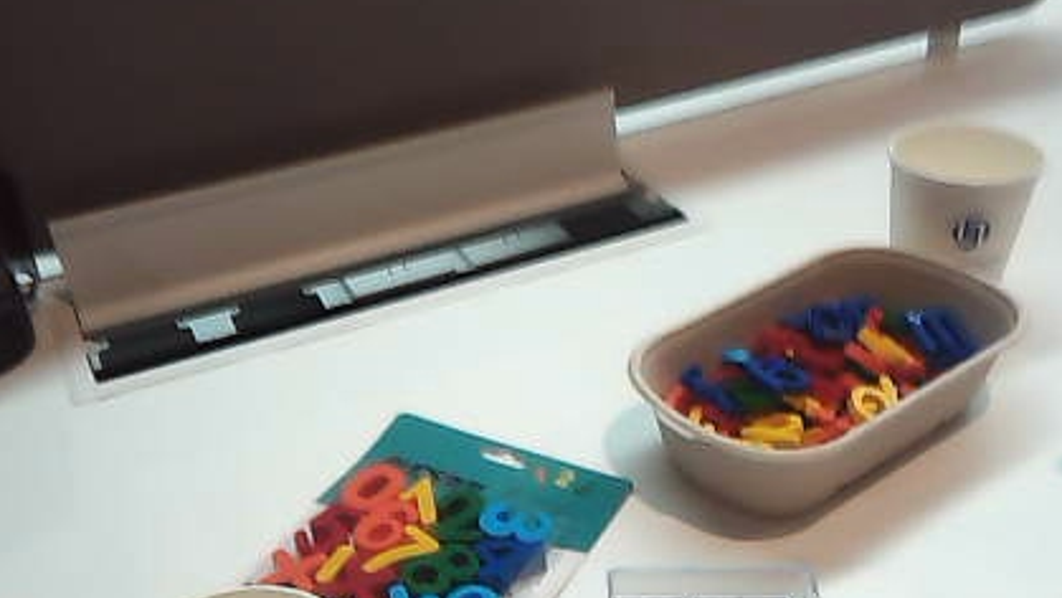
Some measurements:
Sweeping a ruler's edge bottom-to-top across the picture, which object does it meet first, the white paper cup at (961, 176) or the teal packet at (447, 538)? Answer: the teal packet
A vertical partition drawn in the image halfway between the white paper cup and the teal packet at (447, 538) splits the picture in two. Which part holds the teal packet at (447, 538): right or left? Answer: left
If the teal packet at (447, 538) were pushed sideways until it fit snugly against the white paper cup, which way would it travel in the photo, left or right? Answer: right
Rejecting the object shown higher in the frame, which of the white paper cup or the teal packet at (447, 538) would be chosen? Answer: the teal packet
